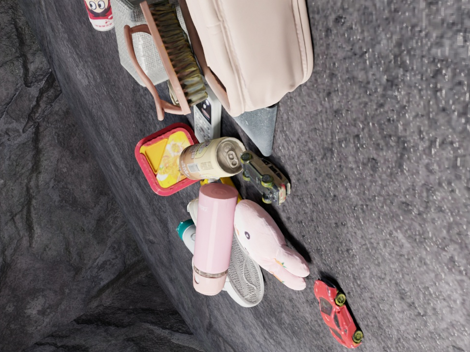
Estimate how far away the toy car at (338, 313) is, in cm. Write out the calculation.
Edges: (320, 279), (352, 348)
True size parallel to the image plane ≈ 10.7 cm
Size in pixels = √((352 − 320)² + (348 − 279)²) = 76 px
Focal length ≈ 450 px
Depth = focal length × true size ÷ size in pixels = 450 × 10.7 ÷ 76 = 63.4 cm
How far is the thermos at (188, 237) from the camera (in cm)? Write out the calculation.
Edges: (190, 219), (213, 295)
True size parallel to the image plane ≈ 19.1 cm
Size in pixels = √((213 − 190)² + (295 − 219)²) = 79 px
Depth = focal length × true size ÷ size in pixels = 450 × 19.1 ÷ 79 = 108.8 cm
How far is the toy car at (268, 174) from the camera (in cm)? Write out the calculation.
Edges: (242, 152), (284, 201)
True size parallel to the image plane ≈ 8.7 cm
Size in pixels = √((284 − 242)² + (201 − 152)²) = 65 px
Depth = focal length × true size ÷ size in pixels = 450 × 8.7 ÷ 65 = 60.2 cm
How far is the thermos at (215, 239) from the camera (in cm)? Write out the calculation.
Edges: (219, 183), (206, 295)
True size parallel to the image plane ≈ 19.8 cm
Size in pixels = √((219 − 206)² + (295 − 183)²) = 113 px
Depth = focal length × true size ÷ size in pixels = 450 × 19.8 ÷ 113 = 78.8 cm
